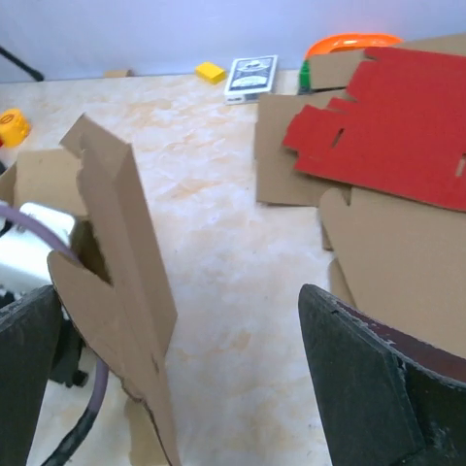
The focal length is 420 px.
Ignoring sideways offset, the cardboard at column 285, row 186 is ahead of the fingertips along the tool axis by 0.254 meters.
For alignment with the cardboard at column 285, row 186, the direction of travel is right.
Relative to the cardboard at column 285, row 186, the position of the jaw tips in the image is lower.
